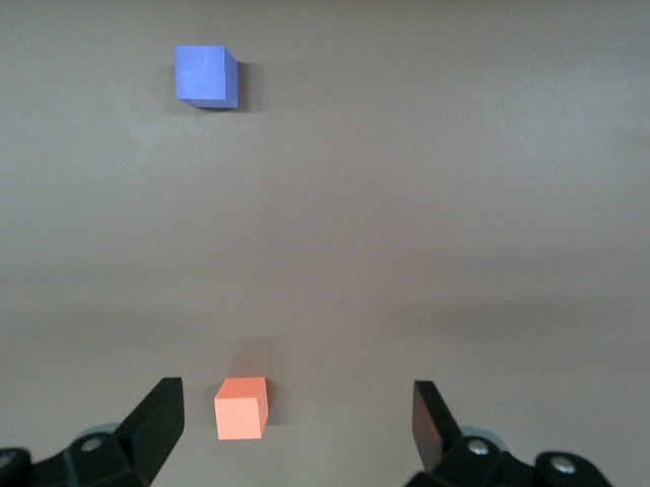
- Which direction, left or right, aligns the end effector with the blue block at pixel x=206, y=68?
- Left.
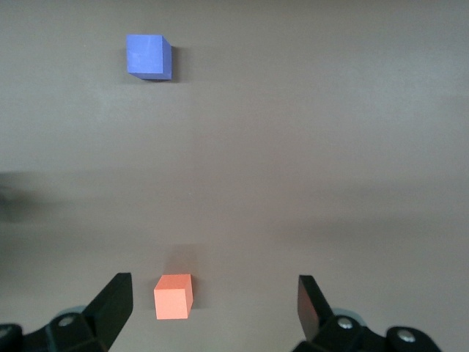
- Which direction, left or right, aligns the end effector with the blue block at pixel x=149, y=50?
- Left.
